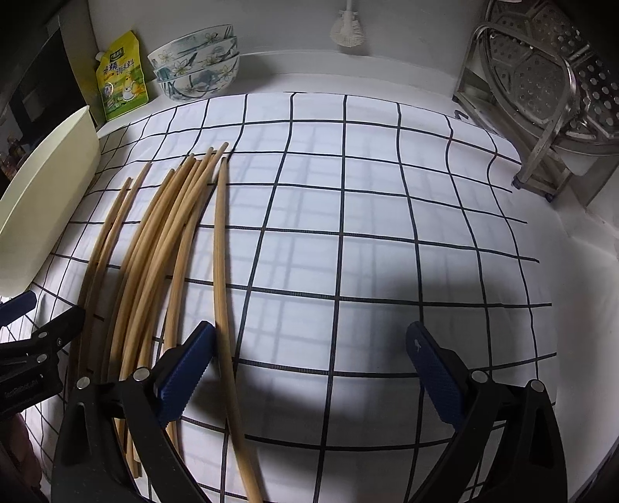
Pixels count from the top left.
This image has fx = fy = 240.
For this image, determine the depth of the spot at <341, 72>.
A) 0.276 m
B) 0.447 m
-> A
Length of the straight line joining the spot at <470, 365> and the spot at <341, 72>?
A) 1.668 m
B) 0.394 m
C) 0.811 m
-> B
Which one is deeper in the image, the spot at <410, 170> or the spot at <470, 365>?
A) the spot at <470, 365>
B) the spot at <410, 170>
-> B
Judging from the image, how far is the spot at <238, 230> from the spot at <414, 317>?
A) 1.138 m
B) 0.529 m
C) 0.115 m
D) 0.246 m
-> C
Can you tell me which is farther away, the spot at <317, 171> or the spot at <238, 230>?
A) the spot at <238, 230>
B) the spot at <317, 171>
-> B
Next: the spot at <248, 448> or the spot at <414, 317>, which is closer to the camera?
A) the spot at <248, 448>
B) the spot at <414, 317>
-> A
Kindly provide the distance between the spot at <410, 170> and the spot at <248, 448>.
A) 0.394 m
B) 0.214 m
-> B
